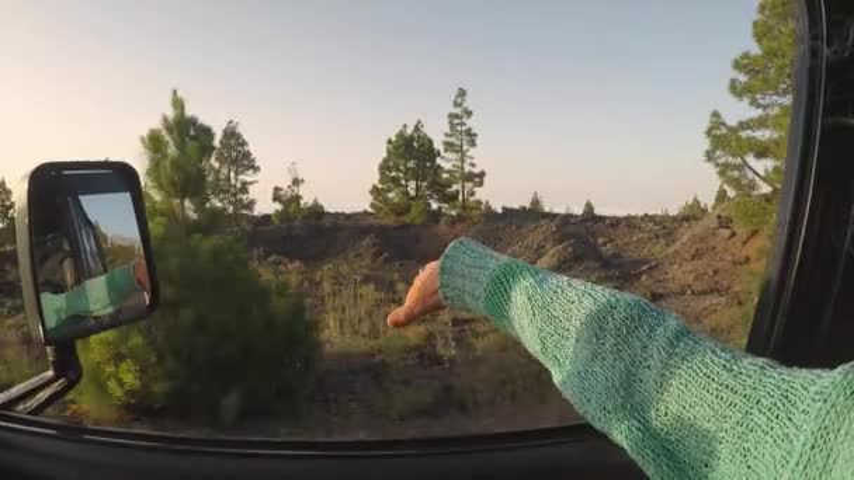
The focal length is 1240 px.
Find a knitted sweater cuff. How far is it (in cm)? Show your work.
Location: (468, 275)
Edges: (460, 309), (474, 240)
Span in pixels = sqrt((474 - 460)^2 + (309 - 240)^2) = 70 px
Real span: about 8.8 cm
Depth = focal length * real span / span in pixels = 1240 * 8.8 / 70 = 155.9 cm
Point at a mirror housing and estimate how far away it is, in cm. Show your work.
Location: (83, 249)
Edges: (79, 162), (87, 336)
Span in pixels = sqrt((87 - 79)^2 + (336 - 162)^2) = 174 px
Real span: about 25.5 cm
Depth = focal length * real span / span in pixels = 1240 * 25.5 / 174 = 181.7 cm
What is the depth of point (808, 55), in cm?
184.2
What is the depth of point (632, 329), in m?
1.411
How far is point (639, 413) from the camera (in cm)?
138.6
